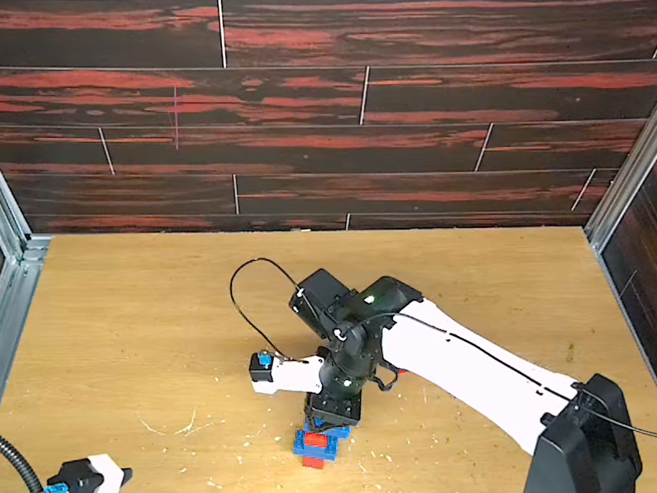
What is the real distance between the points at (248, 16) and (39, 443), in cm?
73.3
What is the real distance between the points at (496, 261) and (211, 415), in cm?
64.2
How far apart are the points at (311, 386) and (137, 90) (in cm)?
57.0
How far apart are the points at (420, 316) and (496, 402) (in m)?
0.114
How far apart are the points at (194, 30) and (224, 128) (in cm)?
18.0
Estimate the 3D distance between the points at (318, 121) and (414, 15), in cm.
22.4
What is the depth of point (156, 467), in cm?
93.0
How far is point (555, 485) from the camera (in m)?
0.501
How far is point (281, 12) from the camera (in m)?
0.884
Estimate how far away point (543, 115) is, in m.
1.041
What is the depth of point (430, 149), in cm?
107.9
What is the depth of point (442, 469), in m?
0.925
